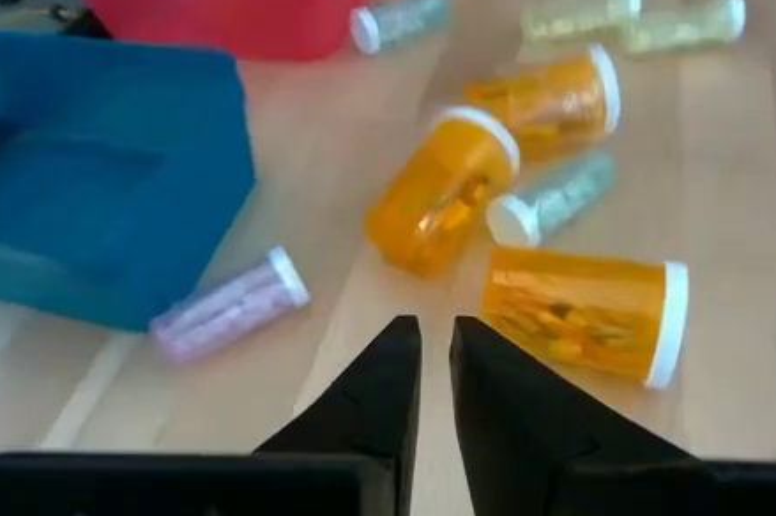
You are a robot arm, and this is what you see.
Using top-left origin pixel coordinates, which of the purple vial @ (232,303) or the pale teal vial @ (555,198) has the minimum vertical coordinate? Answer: the pale teal vial
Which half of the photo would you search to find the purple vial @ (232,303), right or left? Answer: left
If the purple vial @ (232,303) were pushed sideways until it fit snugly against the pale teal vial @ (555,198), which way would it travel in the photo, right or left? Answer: right
